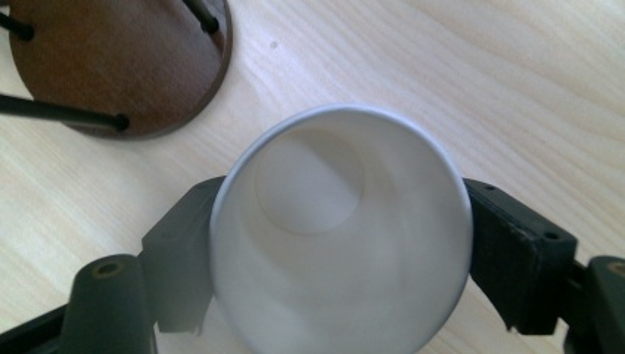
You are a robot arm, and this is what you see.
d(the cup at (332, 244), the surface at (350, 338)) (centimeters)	5.6
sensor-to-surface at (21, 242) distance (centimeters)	16.8
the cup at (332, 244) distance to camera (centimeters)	14.1
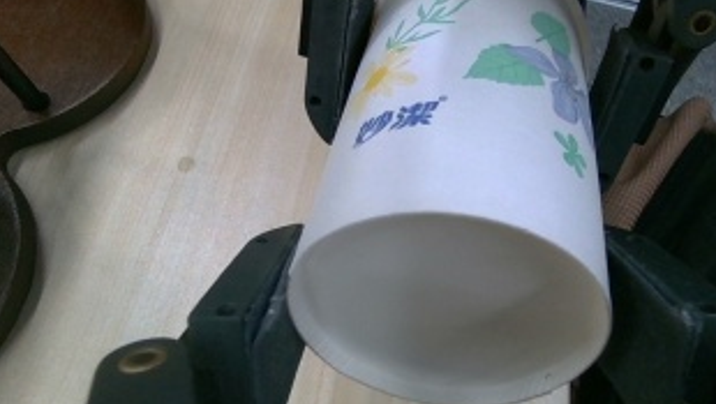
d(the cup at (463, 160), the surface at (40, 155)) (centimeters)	17.6
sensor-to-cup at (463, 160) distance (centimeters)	6.5
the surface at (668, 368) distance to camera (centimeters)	6.1
